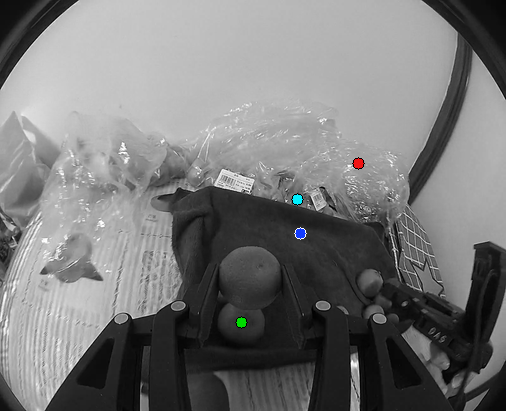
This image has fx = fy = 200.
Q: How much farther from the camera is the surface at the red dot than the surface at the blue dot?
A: 4.6 cm.
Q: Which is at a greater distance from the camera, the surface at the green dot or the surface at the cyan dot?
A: The surface at the cyan dot.
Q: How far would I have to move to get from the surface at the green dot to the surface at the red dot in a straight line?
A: 36.7 cm.
